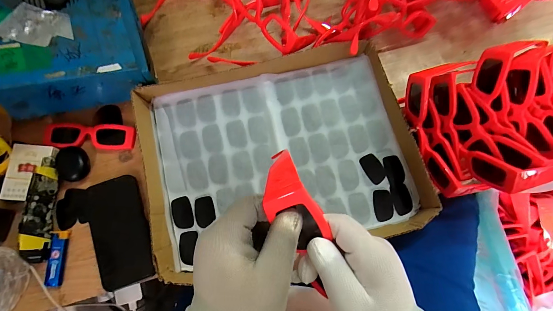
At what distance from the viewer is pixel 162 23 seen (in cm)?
52.1

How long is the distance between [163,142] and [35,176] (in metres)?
0.193

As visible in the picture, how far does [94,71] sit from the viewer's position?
1.238ft

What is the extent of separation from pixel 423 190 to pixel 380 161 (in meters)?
0.077

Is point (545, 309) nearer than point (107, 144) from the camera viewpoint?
No

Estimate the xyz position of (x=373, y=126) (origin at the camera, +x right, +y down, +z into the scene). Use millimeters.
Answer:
(167, -49, 462)

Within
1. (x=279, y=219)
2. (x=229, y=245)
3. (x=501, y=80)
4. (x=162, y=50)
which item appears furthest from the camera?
(x=162, y=50)

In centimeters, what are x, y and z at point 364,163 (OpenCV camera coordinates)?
(14.8, 1.4, 44.8)

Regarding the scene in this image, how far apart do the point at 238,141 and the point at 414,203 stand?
0.303 m

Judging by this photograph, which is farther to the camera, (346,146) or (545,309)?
(545,309)

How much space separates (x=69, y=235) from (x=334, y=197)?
426 mm

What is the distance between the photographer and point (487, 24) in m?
0.530

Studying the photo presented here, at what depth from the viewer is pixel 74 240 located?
42.4 centimetres

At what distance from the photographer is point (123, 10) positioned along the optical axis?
419mm

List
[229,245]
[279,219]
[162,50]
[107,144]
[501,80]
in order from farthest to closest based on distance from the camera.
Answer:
[162,50] → [107,144] → [501,80] → [279,219] → [229,245]

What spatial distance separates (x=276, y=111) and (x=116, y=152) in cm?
28.3

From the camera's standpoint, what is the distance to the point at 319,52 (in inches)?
17.83

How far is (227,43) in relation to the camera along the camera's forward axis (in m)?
0.512

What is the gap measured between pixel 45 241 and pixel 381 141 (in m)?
0.558

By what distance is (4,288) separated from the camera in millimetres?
381

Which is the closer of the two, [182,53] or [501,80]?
[501,80]

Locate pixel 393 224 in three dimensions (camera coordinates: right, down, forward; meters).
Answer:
(0.182, 0.107, 0.415)

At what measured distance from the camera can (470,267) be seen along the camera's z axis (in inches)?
16.67
